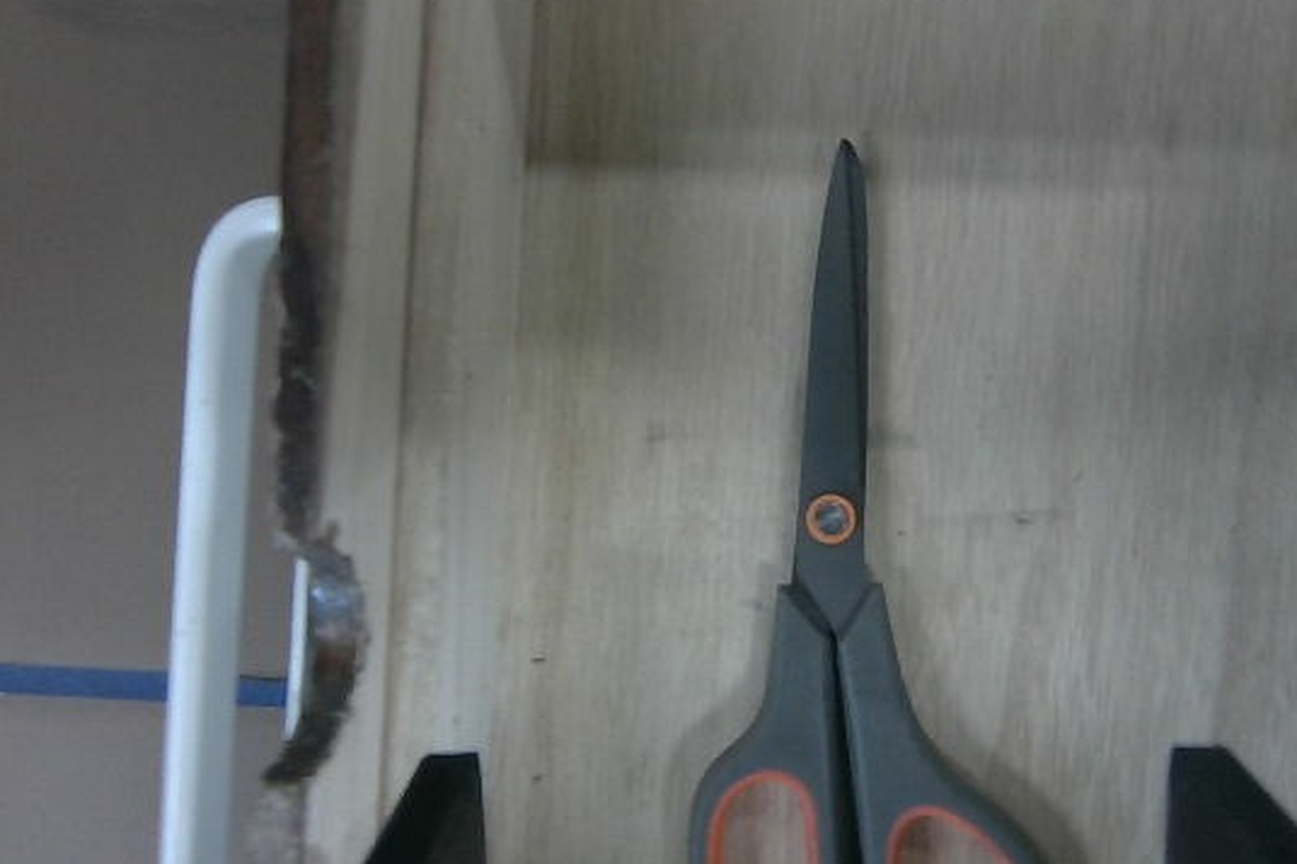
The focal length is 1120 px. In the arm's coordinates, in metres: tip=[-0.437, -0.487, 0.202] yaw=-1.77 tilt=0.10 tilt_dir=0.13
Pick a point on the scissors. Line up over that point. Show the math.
Scissors: at (833, 739)
Spot straight below the gripper: (800, 637)
Offset right in the image ≈ 0.007 m
Offset up in the image ≈ -0.022 m
Image right, in the arm's axes = (cos(yaw), sin(yaw)) = (cos(-1.77), sin(-1.77)) = (-0.198, -0.980)
Image up, in the arm's axes = (-sin(yaw), cos(yaw)) = (0.980, -0.198)
Move = offset right × image right + offset up × image up = 0.007 × (-0.198, -0.980) + (-0.022) × (0.980, -0.198) = (-0.023, -0.003) m
Goal = tip + move = (-0.437, -0.487) + (-0.023, -0.003) = (-0.460, -0.490) m
Length of the move = √((-0.023)² + (-0.003)²) = 0.023 m
Lined up before moving (within 0.02 m)? 0.023 ≥ 0.02, so no
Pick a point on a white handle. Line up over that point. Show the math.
White handle: at (243, 243)
Spot straight below the gripper: (800, 637)
Offset right in the image ≈ -0.112 m
Offset up in the image ≈ 0.085 m
Image right, in the arm's axes = (cos(yaw), sin(yaw)) = (cos(-1.77), sin(-1.77)) = (-0.198, -0.980)
Image up, in the arm's axes = (-sin(yaw), cos(yaw)) = (0.980, -0.198)
Move = offset right × image right + offset up × image up = -0.112 × (-0.198, -0.980) + 0.085 × (0.980, -0.198) = (0.105, 0.093) m
Goal = tip + move = (-0.437, -0.487) + (0.105, 0.093) = (-0.332, -0.394) m
Length of the move = √(0.105² + 0.093²) = 0.140 m
Lined up before moving (within 0.02 m)? 0.140 ≥ 0.02, so no
